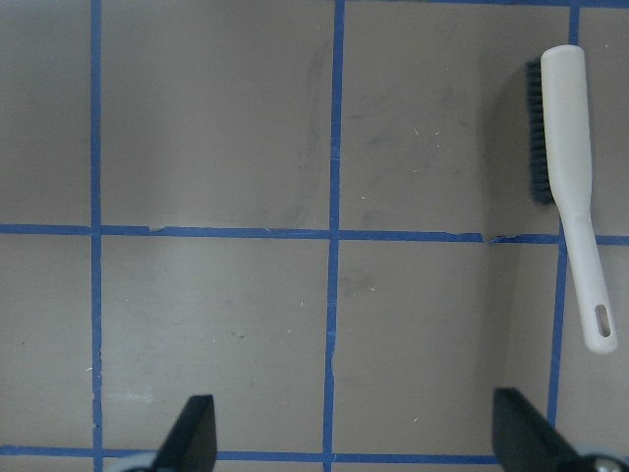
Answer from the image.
Tell me the gap between the fingertips and the brush. Answer in inches. Number only. 13.8
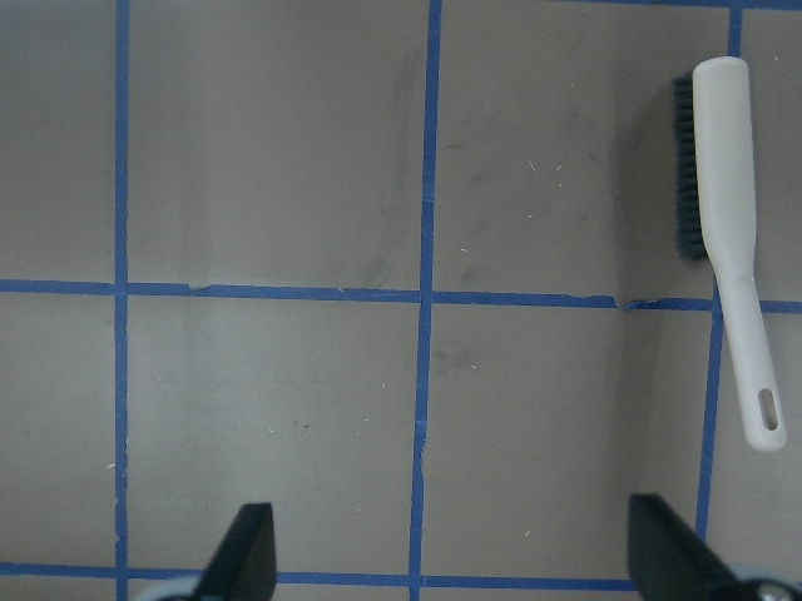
Tell me the gap between the fingertips and the brush. Answer in inches. Number only. 13.8
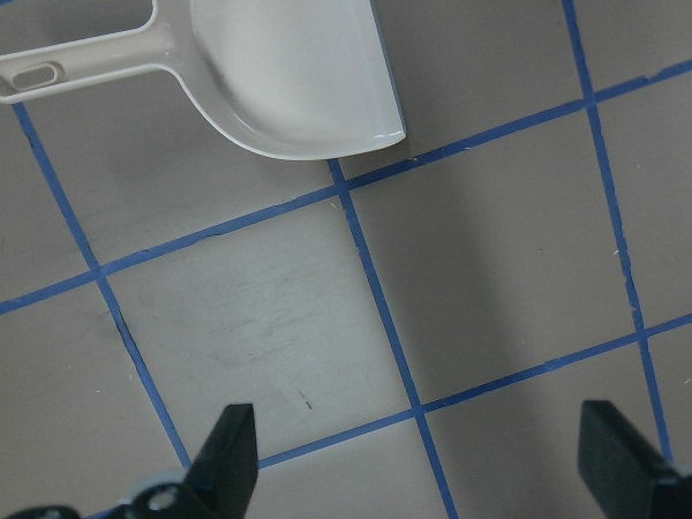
Tell me the gap between the fingertips and the dustpan at (288, 82). Answer in inches. Number only. 15.1
